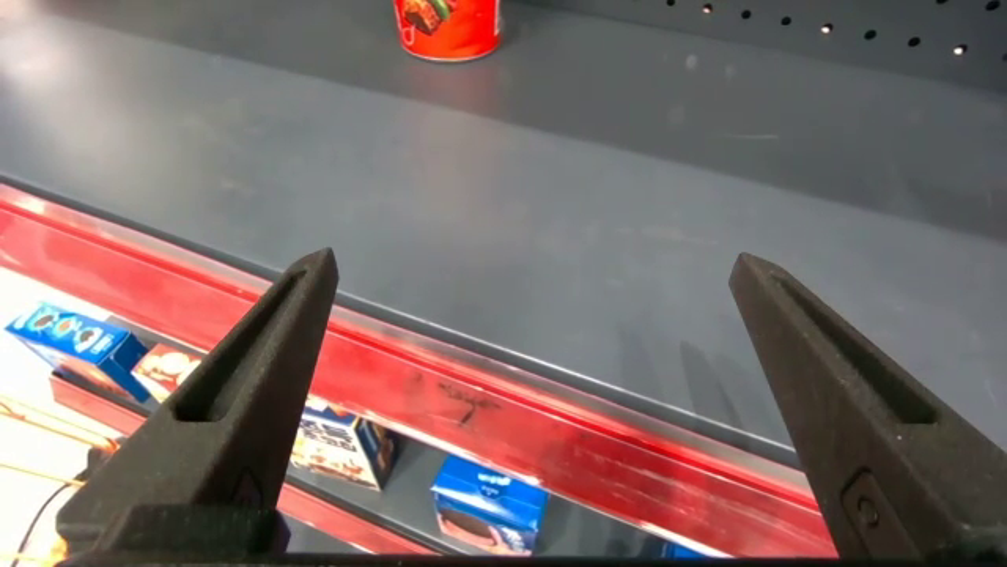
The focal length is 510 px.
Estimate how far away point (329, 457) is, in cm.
48.5
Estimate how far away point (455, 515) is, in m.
0.440
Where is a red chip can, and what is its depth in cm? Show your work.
Location: (449, 29)
Edges: (398, 30), (499, 30)
Size in the image = 499 - 398 = 101 px
True size ≈ 5.9 cm
Distance from the camera = focal length × true size / size in the image = 510 × 5.9 / 101 = 29.8 cm
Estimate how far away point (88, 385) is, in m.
0.527
